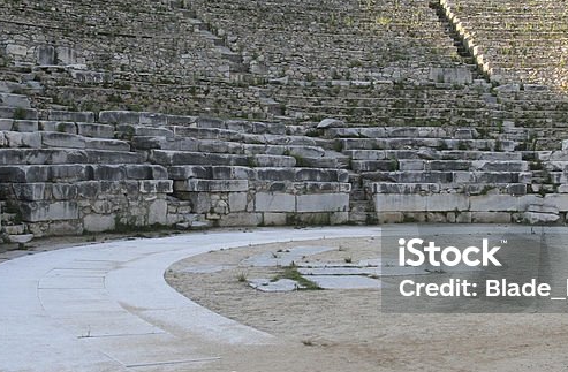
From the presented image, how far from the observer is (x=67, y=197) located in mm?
11631

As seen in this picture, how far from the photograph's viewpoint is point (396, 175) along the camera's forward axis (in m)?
16.0

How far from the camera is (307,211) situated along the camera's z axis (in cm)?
1500

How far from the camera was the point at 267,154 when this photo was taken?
15.5m

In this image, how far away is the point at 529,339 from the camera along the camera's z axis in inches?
221

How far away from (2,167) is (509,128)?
37.1 ft

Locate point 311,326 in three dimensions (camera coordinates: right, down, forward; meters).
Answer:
(0.19, 0.96, 6.02)

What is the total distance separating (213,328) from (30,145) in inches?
289

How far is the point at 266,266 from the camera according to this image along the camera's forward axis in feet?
29.5

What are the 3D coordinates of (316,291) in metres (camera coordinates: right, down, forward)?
(0.27, 0.90, 7.48)

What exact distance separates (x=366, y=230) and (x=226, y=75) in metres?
7.10

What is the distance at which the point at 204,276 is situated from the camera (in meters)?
8.15

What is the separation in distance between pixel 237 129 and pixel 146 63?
3.71 meters

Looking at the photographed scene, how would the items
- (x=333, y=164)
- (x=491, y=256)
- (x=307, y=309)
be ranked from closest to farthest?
(x=307, y=309)
(x=491, y=256)
(x=333, y=164)

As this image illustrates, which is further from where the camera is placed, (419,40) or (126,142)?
(419,40)

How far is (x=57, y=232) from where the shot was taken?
11.5 m

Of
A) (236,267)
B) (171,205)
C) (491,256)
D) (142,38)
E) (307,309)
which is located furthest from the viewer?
(142,38)

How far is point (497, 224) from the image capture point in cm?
1576

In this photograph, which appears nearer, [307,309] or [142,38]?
[307,309]

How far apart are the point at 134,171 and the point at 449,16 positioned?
1506 cm

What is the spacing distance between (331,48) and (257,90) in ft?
13.5

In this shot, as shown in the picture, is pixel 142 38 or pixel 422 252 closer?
pixel 422 252

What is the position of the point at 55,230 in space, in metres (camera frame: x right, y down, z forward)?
(-3.03, 0.59, 11.48)
